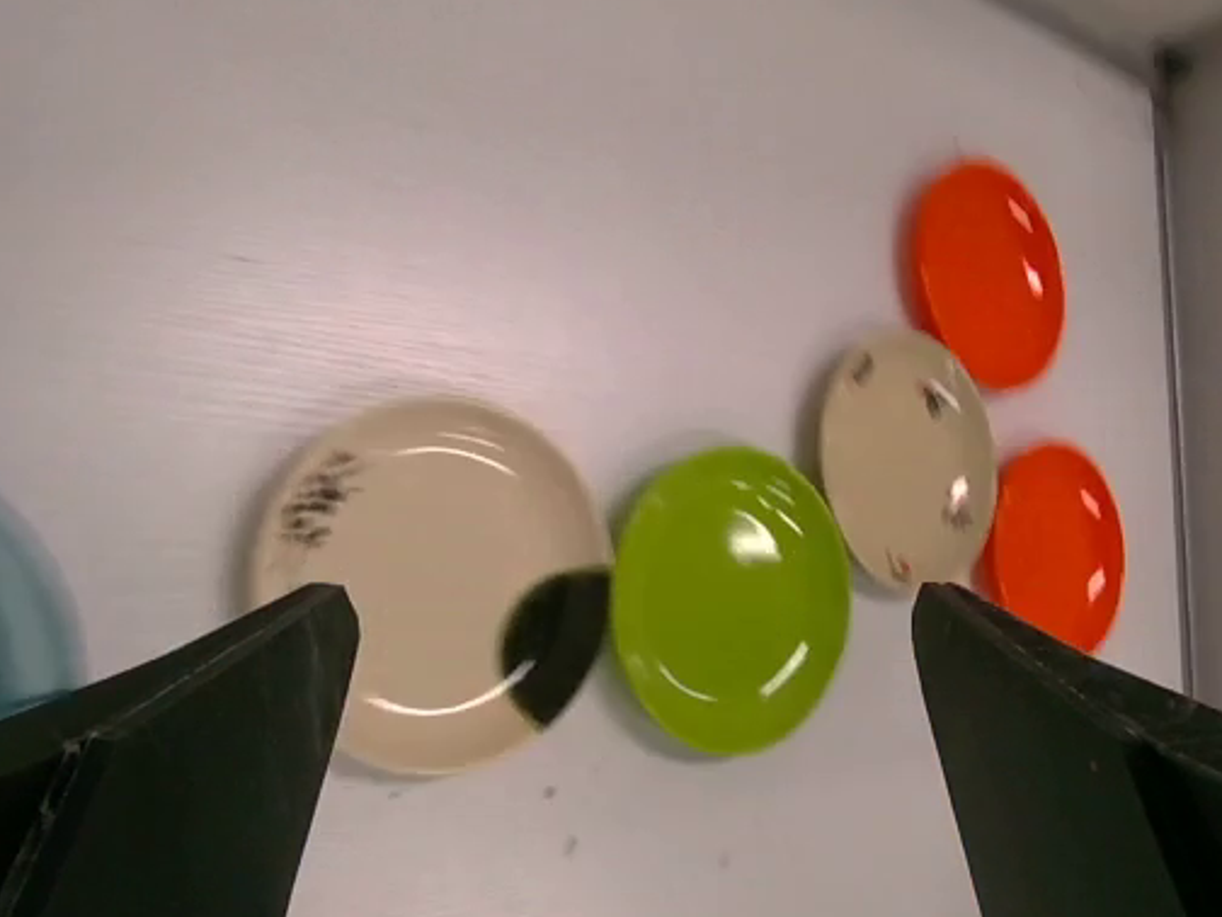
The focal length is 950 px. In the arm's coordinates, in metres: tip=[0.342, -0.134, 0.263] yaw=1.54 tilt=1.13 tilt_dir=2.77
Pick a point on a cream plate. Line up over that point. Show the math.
Cream plate: at (461, 534)
Going straight down, the gripper lands at: (263, 619)
Gap right in the picture: about 0.077 m
Gap up in the picture: about 0.035 m
Picture right, in the arm's axes = (cos(yaw), sin(yaw)) = (cos(1.54), sin(1.54)) = (0.031, 1.000)
Picture up, in the arm's axes = (-sin(yaw), cos(yaw)) = (-1.000, 0.031)
Move = gap right * picture right + gap up * picture up = 0.077 * (0.031, 1.000) + 0.035 * (-1.000, 0.031) = (-0.033, 0.078) m
Goal = tip + move = (0.342, -0.134) + (-0.033, 0.078) = (0.309, -0.056) m
Distance to move = sqrt((-0.033)^2 + 0.078^2) = 0.085 m
Lined up before the move (within 0.02 m)? 0.085 >= 0.02, so no
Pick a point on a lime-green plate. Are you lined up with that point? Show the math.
Lime-green plate: at (733, 564)
Going straight down, the gripper lands at: (263, 619)
Gap right in the picture: about 0.220 m
Gap up in the picture: about 0.028 m
Picture right, in the arm's axes = (cos(yaw), sin(yaw)) = (cos(1.54), sin(1.54)) = (0.031, 1.000)
Picture up, in the arm's axes = (-sin(yaw), cos(yaw)) = (-1.000, 0.031)
Move = gap right * picture right + gap up * picture up = 0.220 * (0.031, 1.000) + 0.028 * (-1.000, 0.031) = (-0.021, 0.221) m
Goal = tip + move = (0.342, -0.134) + (-0.021, 0.221) = (0.321, 0.087) m
Distance to move = sqrt((-0.021)^2 + 0.221^2) = 0.222 m
Lined up (within 0.02 m)? 0.222 >= 0.02, so no
